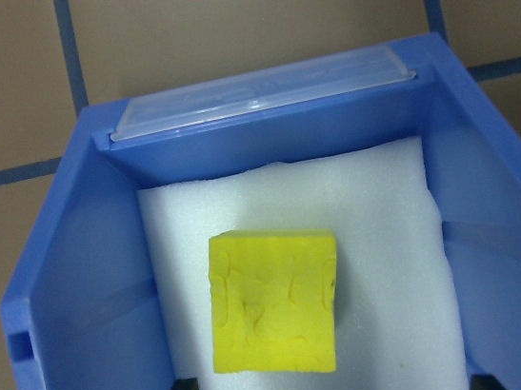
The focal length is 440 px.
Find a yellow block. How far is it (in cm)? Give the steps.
Location: (271, 302)
Edges: (272, 232), (272, 371)
Size in the image = 371 - 232 = 139 px
True size ~ 6.4 cm
Distance from the camera = focal length * true size / size in the image = 440 * 6.4 / 139 = 20.3 cm
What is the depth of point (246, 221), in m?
0.259
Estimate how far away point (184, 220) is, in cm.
26.0
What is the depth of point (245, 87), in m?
0.232
